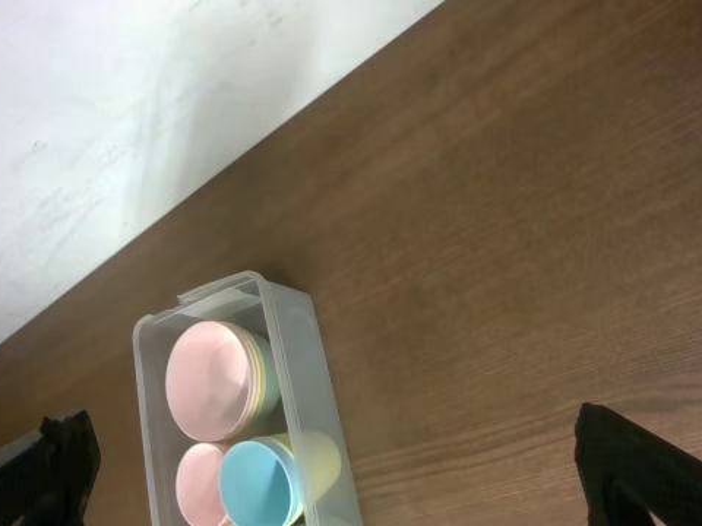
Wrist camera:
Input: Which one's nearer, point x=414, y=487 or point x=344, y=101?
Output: Point x=414, y=487.
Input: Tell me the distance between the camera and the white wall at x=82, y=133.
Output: Approximately 47.6 centimetres.
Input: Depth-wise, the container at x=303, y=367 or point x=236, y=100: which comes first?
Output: I'd say the container at x=303, y=367.
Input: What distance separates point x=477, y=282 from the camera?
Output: Estimated at 42.9 centimetres.
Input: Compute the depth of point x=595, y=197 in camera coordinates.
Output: I'd estimate 39.3 centimetres.
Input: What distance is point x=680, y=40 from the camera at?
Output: It's 38.1 centimetres away.
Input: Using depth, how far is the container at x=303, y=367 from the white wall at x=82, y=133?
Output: I get 33.2 centimetres.
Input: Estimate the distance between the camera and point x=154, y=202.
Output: Approximately 62.4 centimetres.
